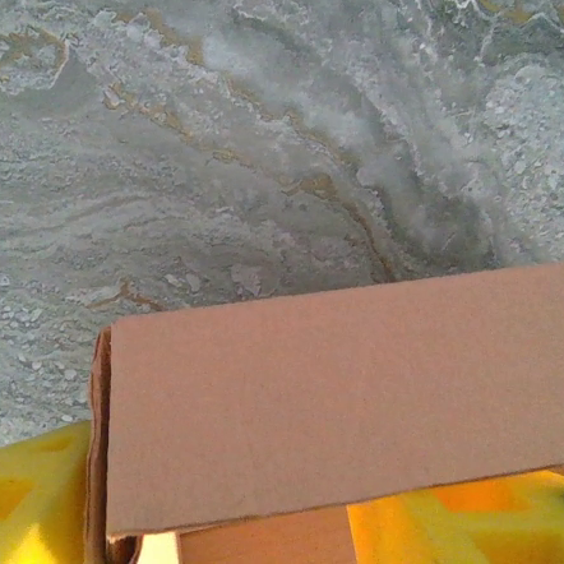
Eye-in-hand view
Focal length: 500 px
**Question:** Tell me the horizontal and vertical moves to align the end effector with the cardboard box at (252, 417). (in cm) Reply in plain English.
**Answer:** 0.3 centimetres to the right and 2.4 centimetres up in the tool frame.

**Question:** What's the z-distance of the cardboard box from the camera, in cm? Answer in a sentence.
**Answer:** I'd estimate 6.7 centimetres.

